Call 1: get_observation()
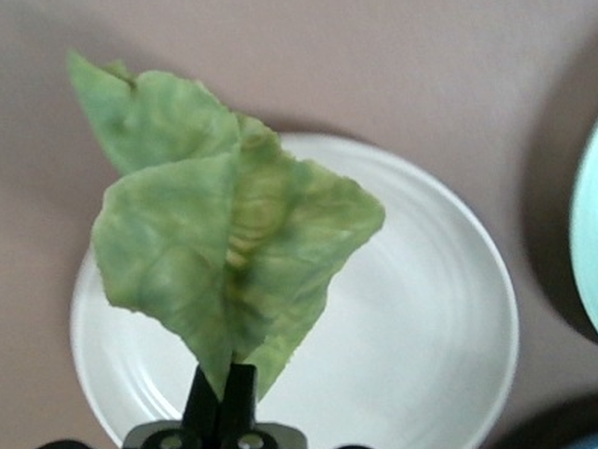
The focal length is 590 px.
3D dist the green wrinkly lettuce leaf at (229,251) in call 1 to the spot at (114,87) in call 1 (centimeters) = 4.7
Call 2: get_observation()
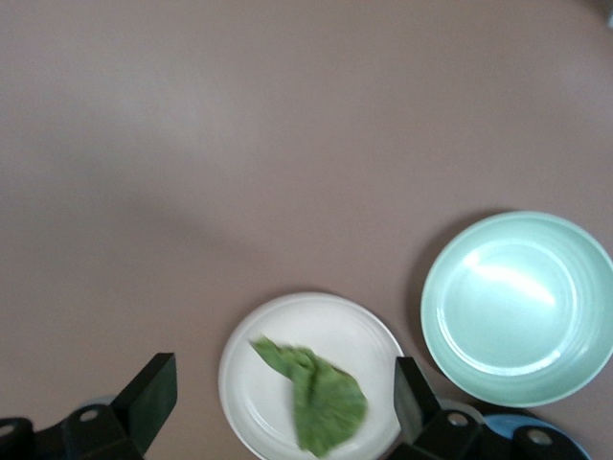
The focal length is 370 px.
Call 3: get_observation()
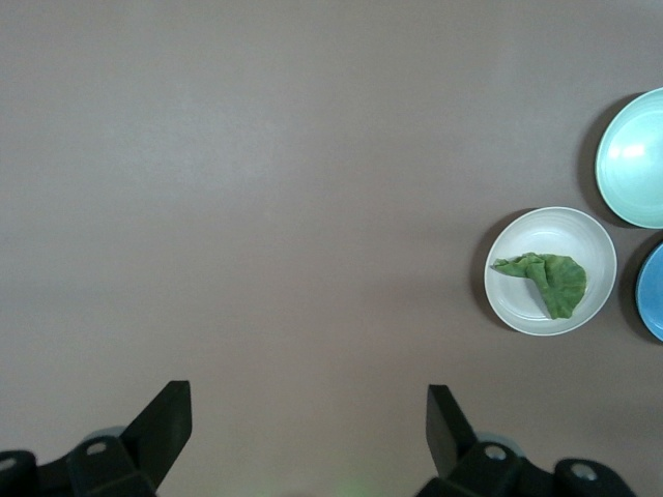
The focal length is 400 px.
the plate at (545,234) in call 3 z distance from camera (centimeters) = 60.0
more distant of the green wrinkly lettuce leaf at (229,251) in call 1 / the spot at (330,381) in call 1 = spot at (330,381) in call 1
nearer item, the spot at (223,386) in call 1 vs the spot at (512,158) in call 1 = spot at (223,386) in call 1
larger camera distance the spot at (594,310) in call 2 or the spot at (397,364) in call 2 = spot at (594,310) in call 2
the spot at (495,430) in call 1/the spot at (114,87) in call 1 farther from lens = spot at (495,430) in call 1
